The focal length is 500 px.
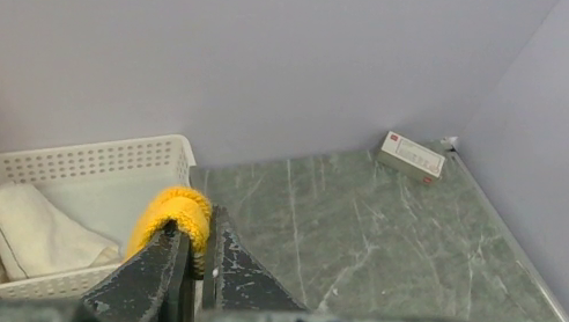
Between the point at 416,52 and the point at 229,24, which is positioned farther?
the point at 416,52

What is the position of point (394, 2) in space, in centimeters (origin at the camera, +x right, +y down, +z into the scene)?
(15.0, -21.8, 70.6)

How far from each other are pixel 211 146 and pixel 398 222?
0.342 m

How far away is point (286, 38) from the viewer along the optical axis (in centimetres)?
69.1

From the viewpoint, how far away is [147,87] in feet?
2.210

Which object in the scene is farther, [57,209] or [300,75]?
[300,75]

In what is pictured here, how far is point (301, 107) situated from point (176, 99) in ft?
0.695

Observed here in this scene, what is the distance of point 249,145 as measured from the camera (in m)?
0.849

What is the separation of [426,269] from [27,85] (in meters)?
0.653

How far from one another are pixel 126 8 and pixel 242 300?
1.829 feet

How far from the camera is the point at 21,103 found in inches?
24.46

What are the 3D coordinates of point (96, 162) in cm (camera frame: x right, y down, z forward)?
(-29.1, 0.3, 74.5)

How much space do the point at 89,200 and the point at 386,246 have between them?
1.577 ft

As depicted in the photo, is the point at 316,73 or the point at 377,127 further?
the point at 377,127

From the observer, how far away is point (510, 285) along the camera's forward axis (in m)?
0.846

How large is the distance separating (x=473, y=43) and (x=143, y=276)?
2.763 feet

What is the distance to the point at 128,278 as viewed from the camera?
86mm

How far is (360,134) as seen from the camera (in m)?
0.936

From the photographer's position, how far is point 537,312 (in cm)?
82.7

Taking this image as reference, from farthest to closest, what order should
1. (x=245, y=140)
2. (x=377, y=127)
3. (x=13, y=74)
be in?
(x=377, y=127) > (x=245, y=140) > (x=13, y=74)

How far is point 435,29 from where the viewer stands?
0.777m

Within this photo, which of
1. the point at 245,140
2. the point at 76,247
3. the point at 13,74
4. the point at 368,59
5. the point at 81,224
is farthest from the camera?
the point at 245,140

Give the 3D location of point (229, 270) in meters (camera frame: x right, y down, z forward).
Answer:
(-0.010, 0.020, 0.091)
